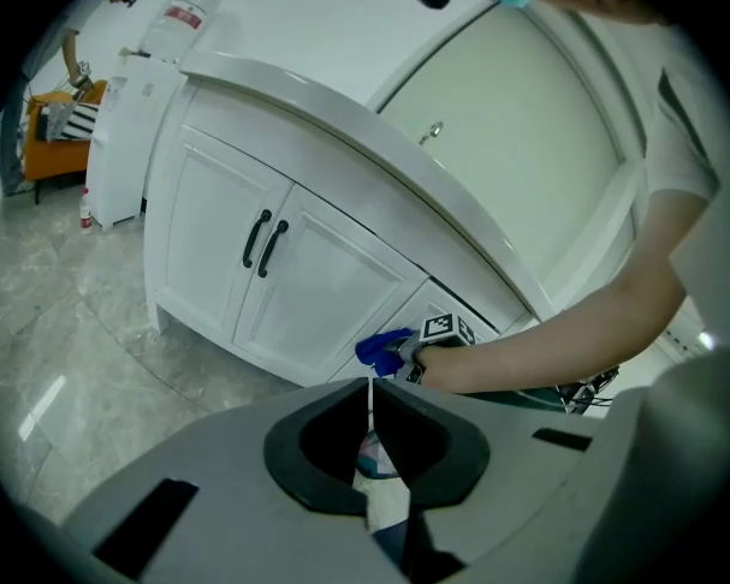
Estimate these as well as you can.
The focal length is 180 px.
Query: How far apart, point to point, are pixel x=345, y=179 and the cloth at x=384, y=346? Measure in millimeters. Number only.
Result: 338
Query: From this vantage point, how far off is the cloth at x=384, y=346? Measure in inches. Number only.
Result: 15.7
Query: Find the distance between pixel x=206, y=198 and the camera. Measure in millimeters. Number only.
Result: 258
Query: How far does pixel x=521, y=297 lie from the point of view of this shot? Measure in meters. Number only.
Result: 0.329
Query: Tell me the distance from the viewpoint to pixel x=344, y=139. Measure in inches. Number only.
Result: 8.6
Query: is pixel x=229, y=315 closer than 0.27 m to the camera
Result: no
